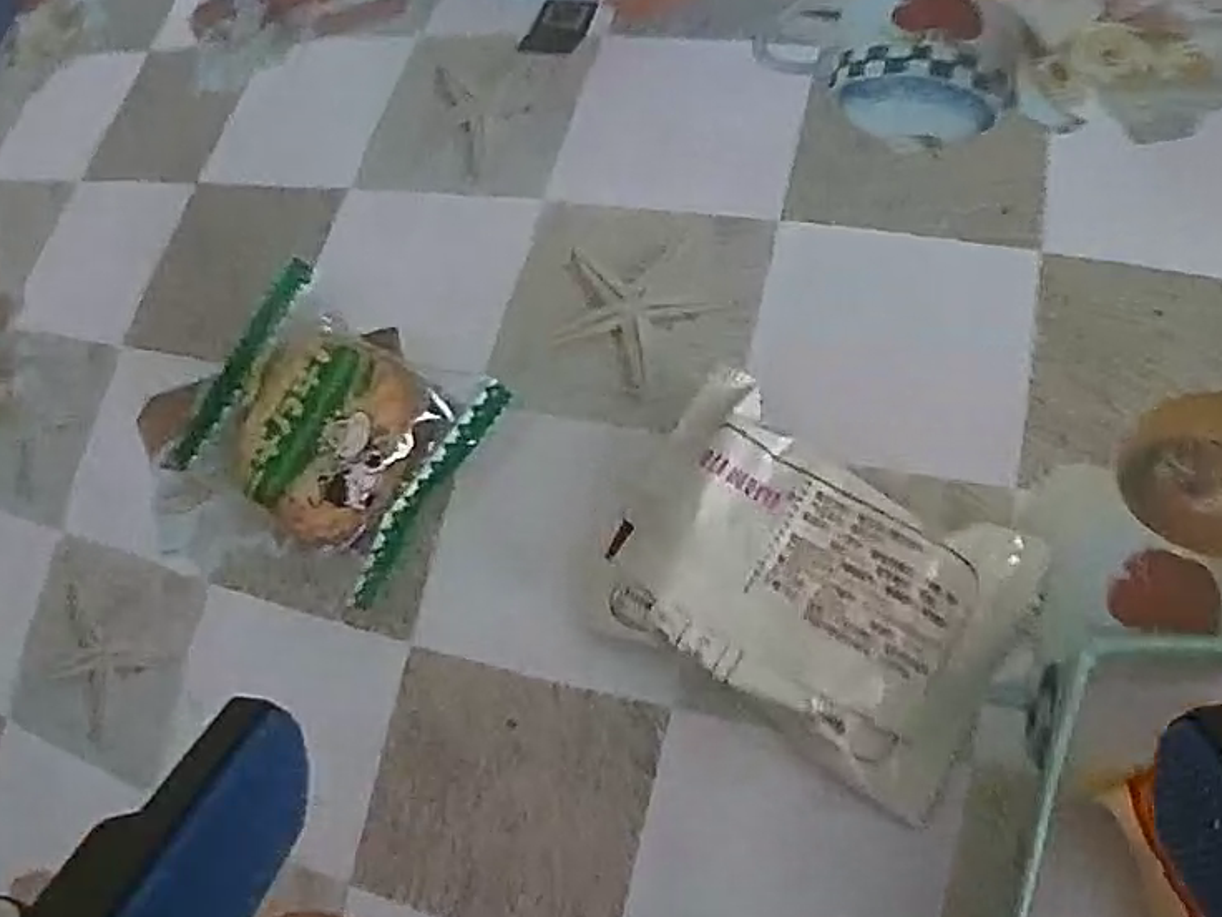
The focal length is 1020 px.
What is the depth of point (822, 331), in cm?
24.8
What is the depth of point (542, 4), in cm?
31.0
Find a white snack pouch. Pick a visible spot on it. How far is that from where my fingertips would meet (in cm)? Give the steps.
Where the fingertips would meet: pixel (728, 689), depth: about 12.9 cm
White snack pouch: pixel (872, 628), depth: about 20.2 cm
Forward = object depth - fingertip depth = 20.2 - 12.9 = 7.3 cm
Right of the fingertips: about 3.0 cm
Down from the fingertips: about 0.8 cm
Straight-line distance = sqrt(forward^2 + right^2 + down^2) = sqrt(7.3^2 + 3.0^2 + 0.8^2) = 7.9 cm
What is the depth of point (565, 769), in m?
0.219
